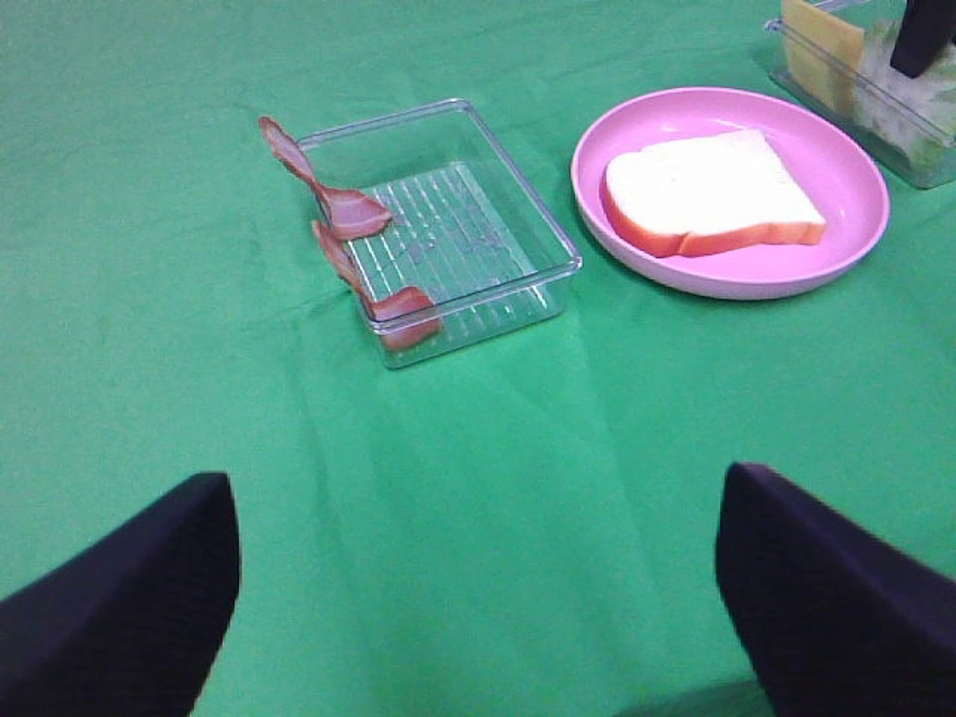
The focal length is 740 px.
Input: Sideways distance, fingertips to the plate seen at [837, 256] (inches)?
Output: right: 9.5
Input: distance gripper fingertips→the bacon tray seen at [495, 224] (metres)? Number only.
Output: 0.418
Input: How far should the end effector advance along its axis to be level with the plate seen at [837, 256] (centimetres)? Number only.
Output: 36.6
